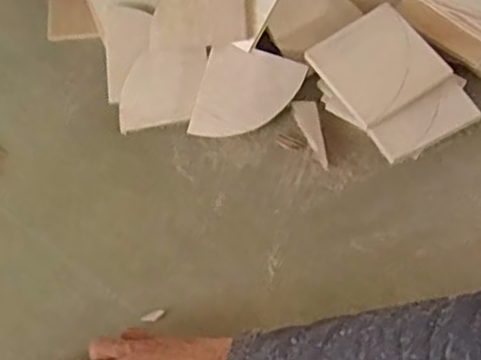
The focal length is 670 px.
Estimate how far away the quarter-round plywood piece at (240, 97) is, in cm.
67.0
